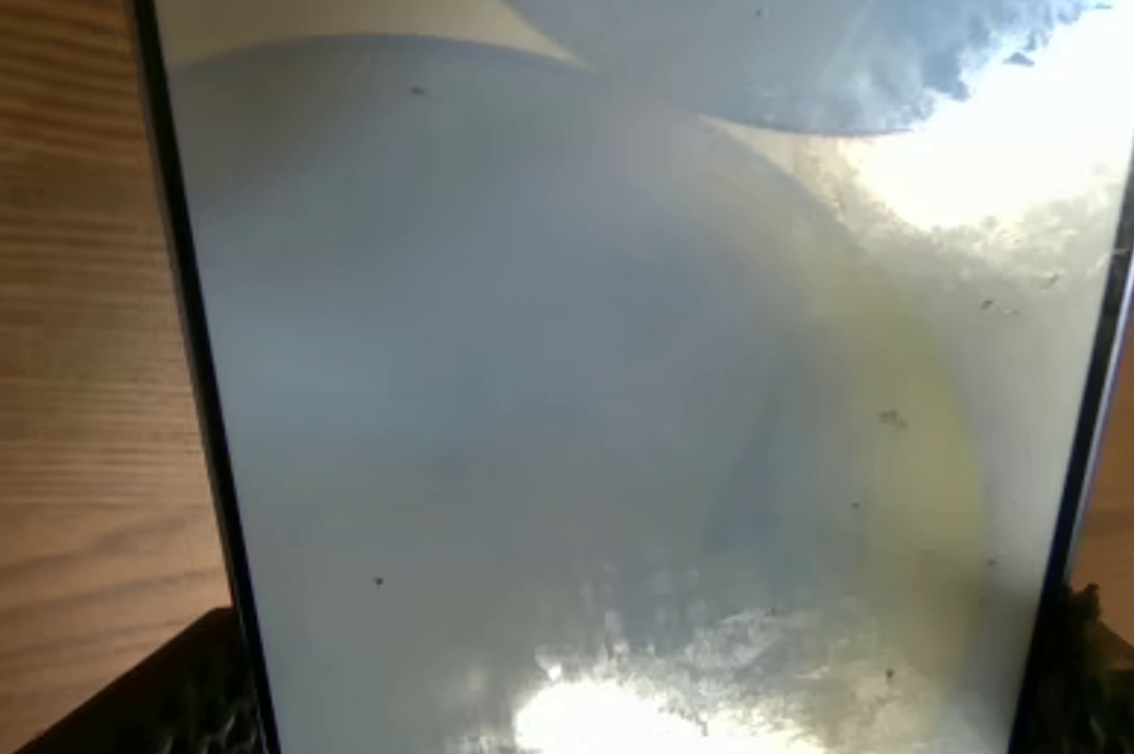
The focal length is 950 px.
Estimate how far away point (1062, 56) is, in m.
0.07
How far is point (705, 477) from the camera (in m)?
0.08
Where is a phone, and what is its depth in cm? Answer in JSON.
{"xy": [659, 97], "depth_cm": 7.1}
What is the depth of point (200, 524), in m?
0.24
